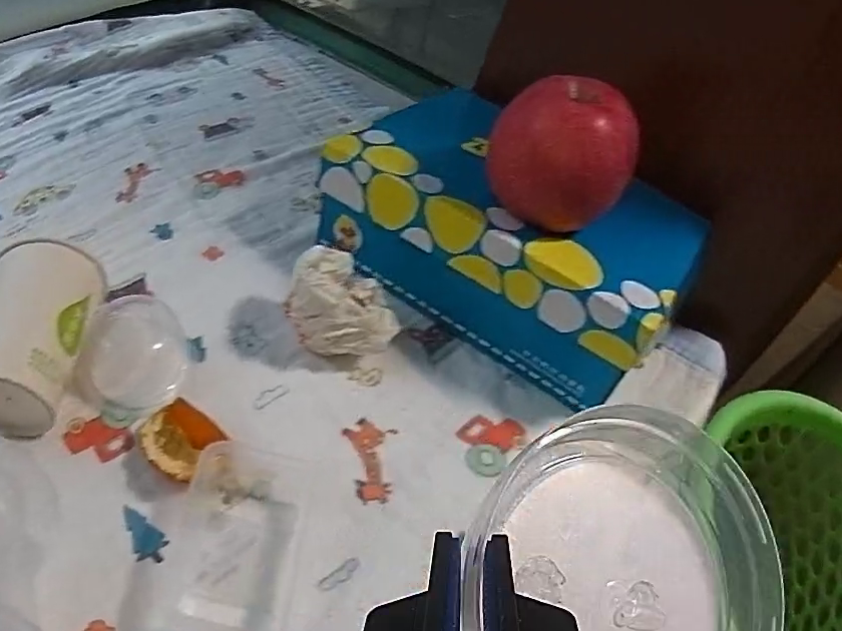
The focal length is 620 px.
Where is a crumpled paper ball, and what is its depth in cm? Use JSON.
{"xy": [340, 301], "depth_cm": 31.0}
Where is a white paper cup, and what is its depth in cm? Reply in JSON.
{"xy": [34, 342], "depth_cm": 23.4}
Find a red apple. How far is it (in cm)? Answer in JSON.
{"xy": [562, 151], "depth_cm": 29.3}
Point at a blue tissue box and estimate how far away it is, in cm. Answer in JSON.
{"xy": [510, 251], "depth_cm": 32.2}
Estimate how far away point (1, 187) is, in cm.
34.8
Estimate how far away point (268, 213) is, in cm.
41.2
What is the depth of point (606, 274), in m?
0.325
